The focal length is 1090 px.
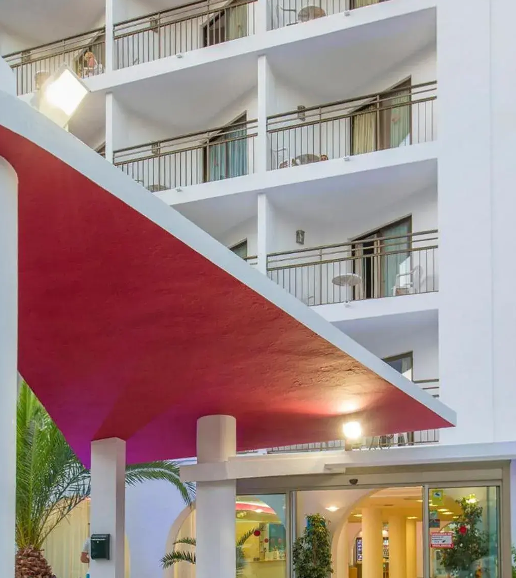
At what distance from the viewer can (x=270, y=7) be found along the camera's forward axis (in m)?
26.3

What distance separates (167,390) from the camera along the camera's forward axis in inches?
551

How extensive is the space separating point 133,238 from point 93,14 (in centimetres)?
2331

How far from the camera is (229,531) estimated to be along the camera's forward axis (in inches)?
623

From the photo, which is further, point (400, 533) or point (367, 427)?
point (400, 533)

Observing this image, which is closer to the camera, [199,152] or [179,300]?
[179,300]

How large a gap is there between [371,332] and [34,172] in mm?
17014

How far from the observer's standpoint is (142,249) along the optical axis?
869cm

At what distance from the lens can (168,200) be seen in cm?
2587

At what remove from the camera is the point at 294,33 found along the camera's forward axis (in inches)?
984

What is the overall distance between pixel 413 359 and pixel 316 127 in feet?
20.7

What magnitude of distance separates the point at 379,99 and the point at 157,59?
6.37m

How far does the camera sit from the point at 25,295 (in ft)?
33.5

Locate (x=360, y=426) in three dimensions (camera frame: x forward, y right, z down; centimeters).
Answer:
(1561, 147, 197)

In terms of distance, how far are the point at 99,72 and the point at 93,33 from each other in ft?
4.42

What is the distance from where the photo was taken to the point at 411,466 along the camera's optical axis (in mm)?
16247

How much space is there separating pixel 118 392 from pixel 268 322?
3.87 m

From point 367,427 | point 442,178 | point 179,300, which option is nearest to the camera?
point 179,300

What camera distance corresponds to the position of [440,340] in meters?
21.7

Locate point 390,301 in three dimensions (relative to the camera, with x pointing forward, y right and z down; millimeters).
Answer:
(22666, 2752, 263)

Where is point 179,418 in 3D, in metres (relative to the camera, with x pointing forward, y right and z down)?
(15.97, -1.15, 1.90)

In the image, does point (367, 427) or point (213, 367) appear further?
point (367, 427)

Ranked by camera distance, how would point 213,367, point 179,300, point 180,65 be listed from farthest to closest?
point 180,65
point 213,367
point 179,300
